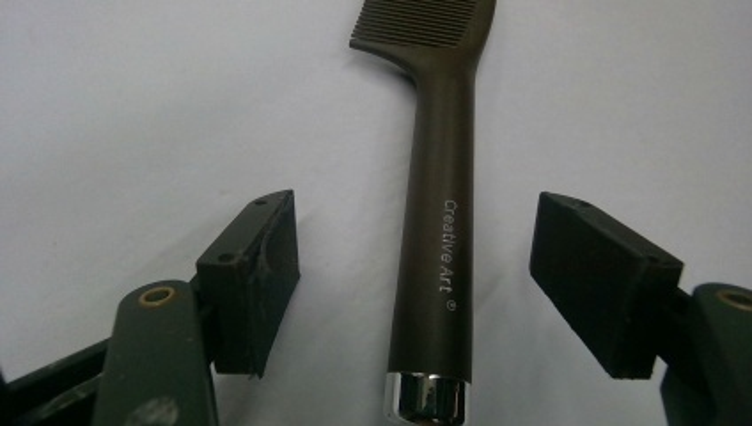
### What is the position of the handle in cm, measured from the camera along the axes x right, y down, z forward?
(1.3, 2.6, 9.1)

